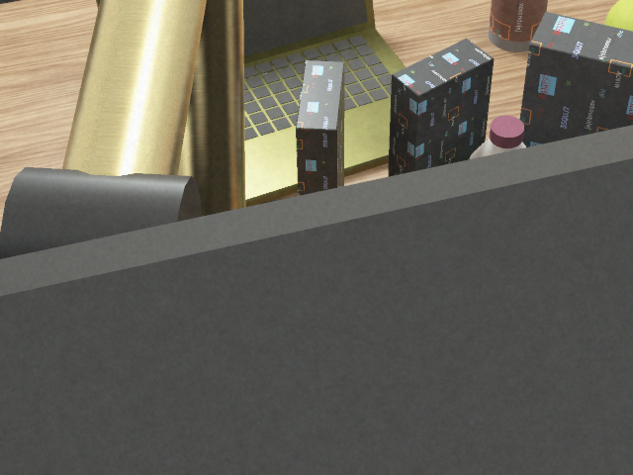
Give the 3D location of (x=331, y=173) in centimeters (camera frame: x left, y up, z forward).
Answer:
(-1.4, 5.7, 113.9)

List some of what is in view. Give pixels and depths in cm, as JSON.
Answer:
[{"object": "box", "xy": [439, 109], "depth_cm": 116.4}]

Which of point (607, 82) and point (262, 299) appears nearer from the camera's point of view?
point (262, 299)

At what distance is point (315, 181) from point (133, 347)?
0.61 m

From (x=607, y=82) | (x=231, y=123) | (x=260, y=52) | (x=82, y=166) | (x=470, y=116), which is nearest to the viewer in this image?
(x=82, y=166)

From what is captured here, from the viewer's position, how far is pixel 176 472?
0.62 meters

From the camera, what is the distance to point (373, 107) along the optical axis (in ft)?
4.51

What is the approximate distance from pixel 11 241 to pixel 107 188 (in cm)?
5.4

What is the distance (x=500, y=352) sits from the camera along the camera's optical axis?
2.066 feet

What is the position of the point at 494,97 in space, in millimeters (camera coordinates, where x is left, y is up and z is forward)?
(-194, 153, 1402)

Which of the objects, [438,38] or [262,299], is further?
[438,38]

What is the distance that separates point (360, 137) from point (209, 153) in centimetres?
38.9

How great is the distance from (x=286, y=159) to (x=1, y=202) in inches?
11.51

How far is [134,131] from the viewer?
681 millimetres

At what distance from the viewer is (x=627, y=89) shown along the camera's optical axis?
111.5 cm

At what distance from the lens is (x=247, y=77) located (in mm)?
1412

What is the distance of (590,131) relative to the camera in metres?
1.16

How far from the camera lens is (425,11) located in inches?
59.54
